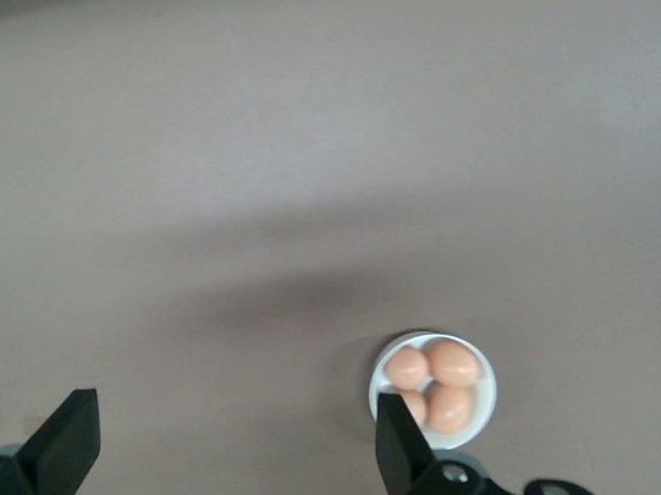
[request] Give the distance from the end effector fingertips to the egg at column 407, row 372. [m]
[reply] Approximately 0.324 meters
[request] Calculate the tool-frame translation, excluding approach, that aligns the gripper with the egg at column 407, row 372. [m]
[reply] Right 0.141 meters and down 0.107 meters
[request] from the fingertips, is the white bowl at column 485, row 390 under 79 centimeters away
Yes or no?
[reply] Yes
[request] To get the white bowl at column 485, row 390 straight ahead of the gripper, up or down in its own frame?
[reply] Down
